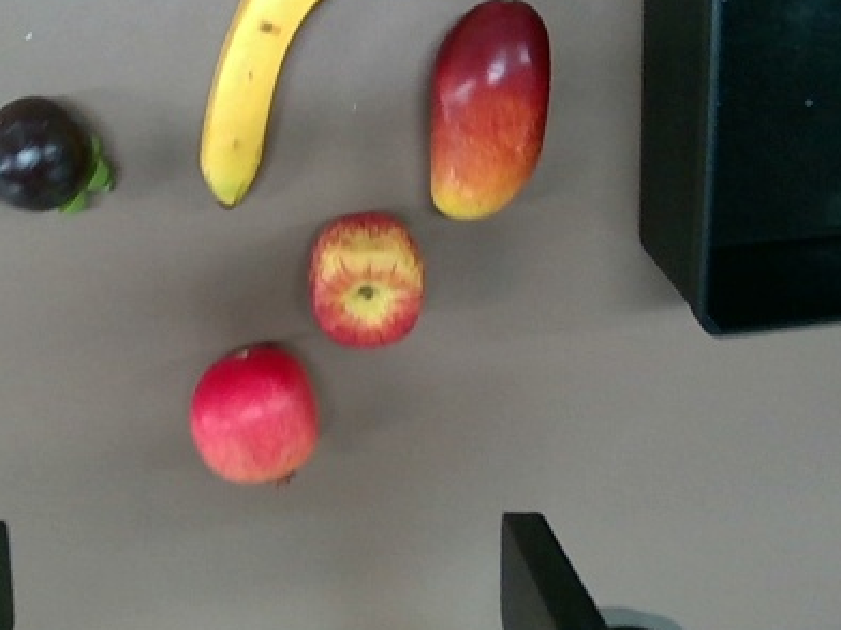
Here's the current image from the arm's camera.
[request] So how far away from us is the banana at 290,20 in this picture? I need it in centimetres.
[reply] In this image, the depth of the banana at 290,20 is roughly 43.3 cm.
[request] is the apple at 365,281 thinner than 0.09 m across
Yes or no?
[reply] yes
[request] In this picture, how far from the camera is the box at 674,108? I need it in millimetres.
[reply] The distance from the camera to the box at 674,108 is 439 mm.
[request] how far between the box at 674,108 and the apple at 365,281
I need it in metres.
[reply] The distance separating the box at 674,108 and the apple at 365,281 is roughly 0.188 m.
